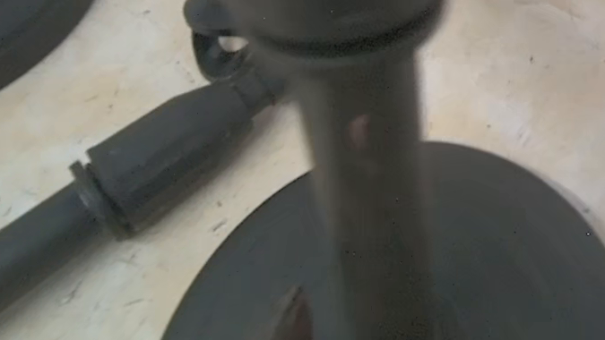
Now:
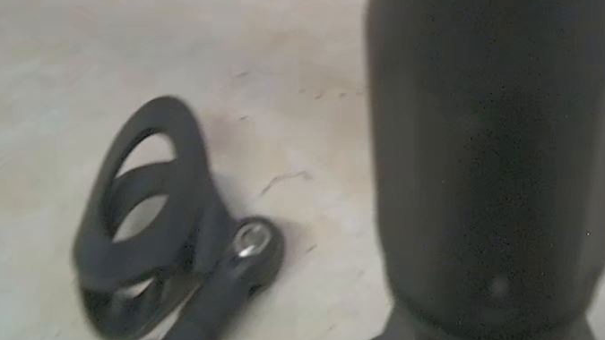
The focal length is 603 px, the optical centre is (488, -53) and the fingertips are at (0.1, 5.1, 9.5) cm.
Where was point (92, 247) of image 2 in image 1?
[198, 1]
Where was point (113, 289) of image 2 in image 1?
[211, 36]
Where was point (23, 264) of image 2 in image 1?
[170, 7]
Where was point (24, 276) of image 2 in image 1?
[168, 15]
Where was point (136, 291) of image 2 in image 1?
[233, 47]
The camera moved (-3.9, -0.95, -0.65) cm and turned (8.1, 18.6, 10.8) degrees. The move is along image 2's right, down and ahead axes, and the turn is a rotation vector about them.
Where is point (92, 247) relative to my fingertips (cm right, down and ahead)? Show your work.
In image 1: (198, 1)
Lens distortion: small
With the camera's turn undone = (198, 1) rotated by (-8.1, -18.6, -10.8) degrees = (-85, 207)
Shift in x = -85 - 92 = -177 px
Pixels from centre = -85 - 488 = -573 px
Depth = (focal length × move right - pixels from centre × move ahead) / shift = (603 × (-3.9) - (-573) × (-0.65)) / (-177) = (-2351.7 - 372.45) / (-177) = -2724.15 / (-177) = 15.4 cm
Right of the camera ≈ -10.1 cm
Down from the camera ≈ 7.1 cm
Offset = (right, down, depth) - fingertips = (-10.1, 7.1, 15.4) - (0.1, 5.1, 9.5) = (-10.2, 2.0, 5.9) cm
Between the fingers? no
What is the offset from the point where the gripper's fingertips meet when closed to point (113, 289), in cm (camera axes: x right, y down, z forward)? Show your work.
In image 1: (211, 36)
Lens distortion: small
With the camera's turn undone = (211, 36) rotated by (-8.1, -18.6, -10.8) degrees = (-59, 248)
Shift in x = -59 - 113 = -172 px
Pixels from centre = -59 - 488 = -547 px
Depth = (focal length × move right - pixels from centre × move ahead) / shift = (603 × (-3.9) - (-547) × (-0.65)) / (-172) = (-2351.7 - 355.55) / (-172) = -2707.25 / (-172) = 15.7 cm
Right of the camera ≈ -9.8 cm
Down from the camera ≈ 8.2 cm
Offset = (right, down, depth) - fingertips = (-9.8, 8.2, 15.7) - (0.1, 5.1, 9.5) = (-9.9, 3.1, 6.2) cm
Between the fingers? no
